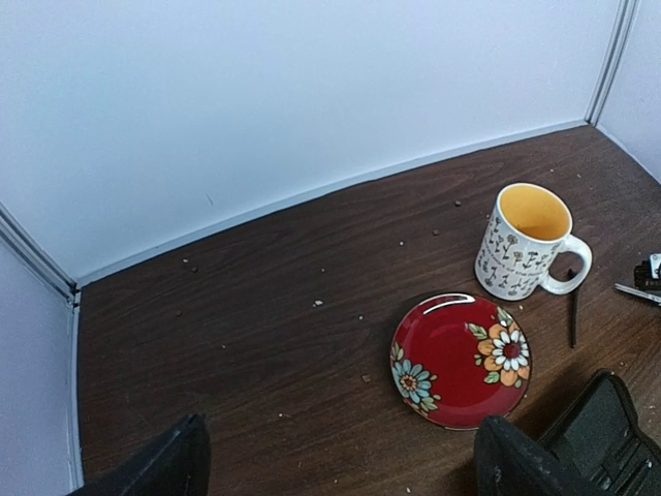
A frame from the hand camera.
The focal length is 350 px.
In the photo, do the fingertips sit to the right or to the left of the patterned mug?
Left.
Which direction, right or left, takes the gripper closer to the red flowered saucer at column 460, row 351?
Right.
Which direction on screen, down or up, brings the patterned mug to the red flowered saucer at column 460, row 351?
Down.
